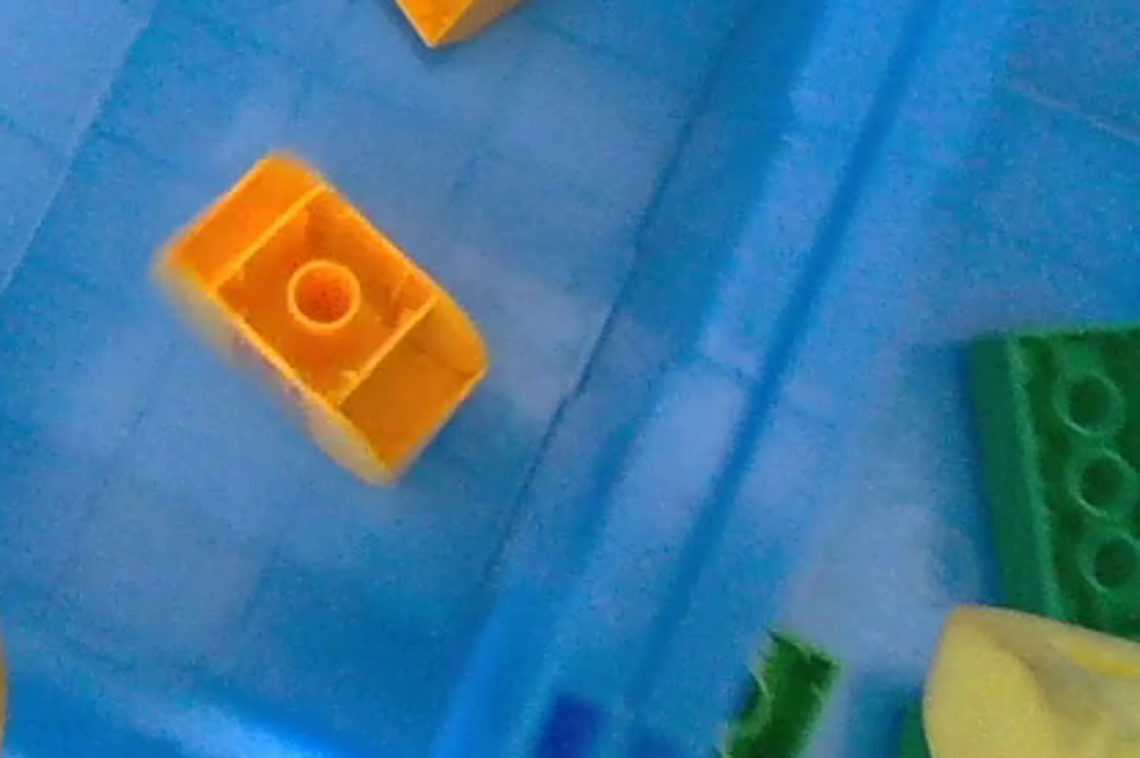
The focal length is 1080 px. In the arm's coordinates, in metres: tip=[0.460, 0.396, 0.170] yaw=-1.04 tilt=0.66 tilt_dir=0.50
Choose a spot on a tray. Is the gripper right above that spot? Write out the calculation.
Tray: pixel (858, 160)
Spot straight below the gripper: (447, 549)
Offset right in the picture ≈ 0.049 m
Offset up in the picture ≈ 0.054 m
Picture right, in the arm's axes = (cos(yaw), sin(yaw)) = (cos(-1.04), sin(-1.04)) = (0.506, -0.862)
Picture up, in the arm's axes = (-sin(yaw), cos(yaw)) = (0.862, 0.506)
Move = offset right · picture right + offset up · picture up = 0.049 · (0.506, -0.862) + 0.054 · (0.862, 0.506) = (0.071, -0.015) m
New position = tip + move = (0.460, 0.396) + (0.071, -0.015) = (0.531, 0.381) m
Distance to move = √(0.071² + (-0.015)²) = 0.073 m
Lined up (within 0.02 m)? 0.073 ≥ 0.02, so no
